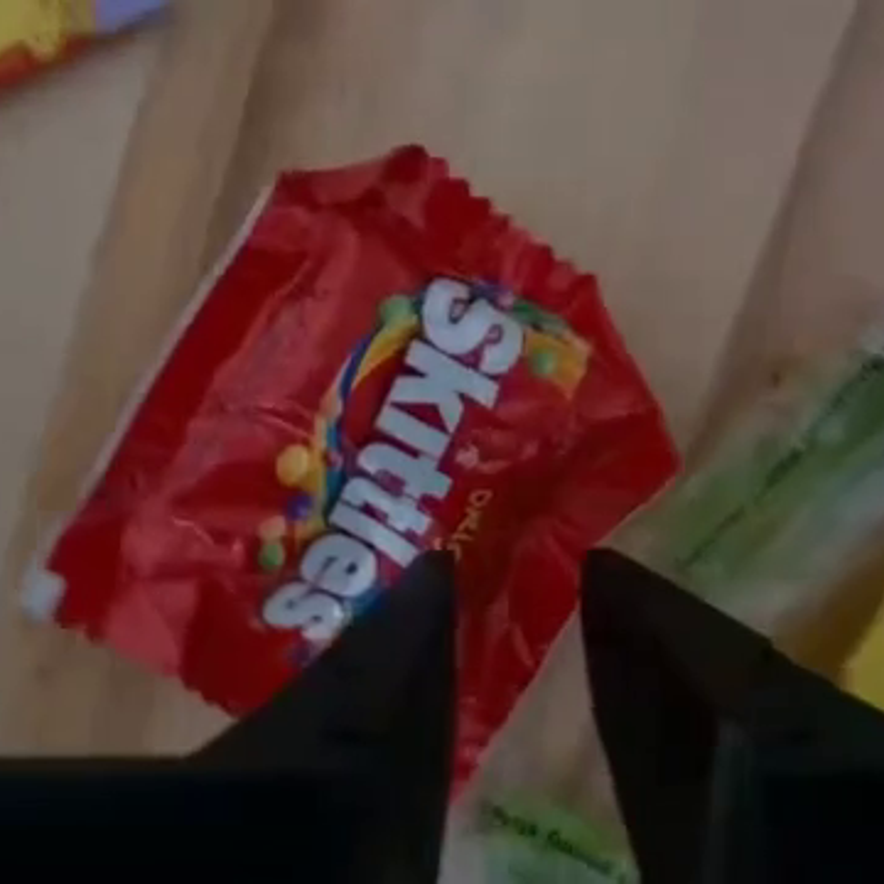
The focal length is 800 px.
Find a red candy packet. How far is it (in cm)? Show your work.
Position in the image: (394, 408)
Edges: (222, 705), (531, 241)
Apparent size = √((531 − 222)² + (705 − 241)²) = 557 px
Physical size ≈ 7.1 cm
Distance from the camera = focal length × physical size / apparent size = 800 × 7.1 / 557 = 10.2 cm
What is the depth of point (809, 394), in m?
0.126
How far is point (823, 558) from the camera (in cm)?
13.0
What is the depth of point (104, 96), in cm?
11.0
